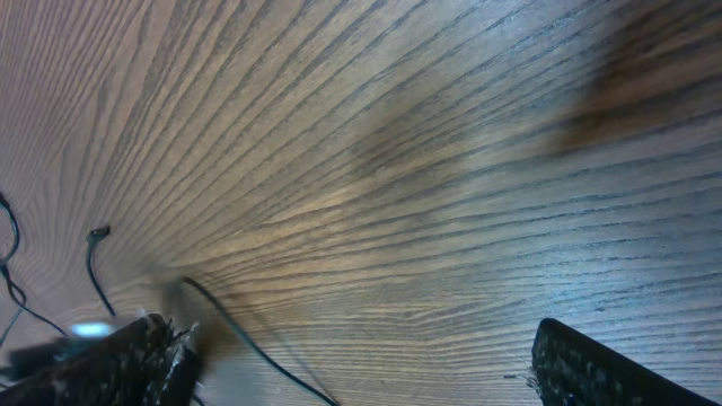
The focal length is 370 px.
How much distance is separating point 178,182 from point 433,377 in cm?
19.2

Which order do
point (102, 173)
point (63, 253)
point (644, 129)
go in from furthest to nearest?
point (63, 253), point (102, 173), point (644, 129)

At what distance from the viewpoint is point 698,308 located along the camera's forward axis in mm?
120

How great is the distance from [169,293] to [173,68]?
0.689 feet

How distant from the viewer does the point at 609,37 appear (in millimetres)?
99

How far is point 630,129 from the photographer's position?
0.107 meters

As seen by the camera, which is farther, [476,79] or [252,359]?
[252,359]

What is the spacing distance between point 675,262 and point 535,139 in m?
0.060

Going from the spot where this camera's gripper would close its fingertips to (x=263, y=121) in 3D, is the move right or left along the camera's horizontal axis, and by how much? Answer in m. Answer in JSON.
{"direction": "left", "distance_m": 0.045}

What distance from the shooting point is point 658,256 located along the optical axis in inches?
4.68

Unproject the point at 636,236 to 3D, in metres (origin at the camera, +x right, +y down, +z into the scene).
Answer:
(0.092, 0.012, 0.119)

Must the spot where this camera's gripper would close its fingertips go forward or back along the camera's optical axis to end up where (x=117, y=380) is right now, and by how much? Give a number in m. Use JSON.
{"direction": "back", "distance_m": 0.025}

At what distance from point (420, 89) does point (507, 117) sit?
3.1 cm

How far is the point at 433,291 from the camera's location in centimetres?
17.2

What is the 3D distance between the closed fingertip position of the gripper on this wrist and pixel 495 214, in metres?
0.075

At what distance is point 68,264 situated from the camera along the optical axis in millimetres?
417

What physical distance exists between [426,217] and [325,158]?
0.052 metres

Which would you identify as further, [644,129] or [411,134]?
[411,134]

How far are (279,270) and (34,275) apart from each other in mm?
509

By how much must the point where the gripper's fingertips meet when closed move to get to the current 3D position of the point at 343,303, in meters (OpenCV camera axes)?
(-0.008, 0.024, 0.114)

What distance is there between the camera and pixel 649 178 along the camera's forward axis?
110 millimetres

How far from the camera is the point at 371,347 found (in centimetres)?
21.5

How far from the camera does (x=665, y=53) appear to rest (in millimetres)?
96

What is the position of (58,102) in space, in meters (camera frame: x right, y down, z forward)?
(-0.214, -0.071, 0.258)

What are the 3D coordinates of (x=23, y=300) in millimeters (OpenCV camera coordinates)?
(-581, 172, 629)

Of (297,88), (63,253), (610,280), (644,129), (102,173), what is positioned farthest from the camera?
(63,253)

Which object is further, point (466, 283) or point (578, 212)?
point (466, 283)
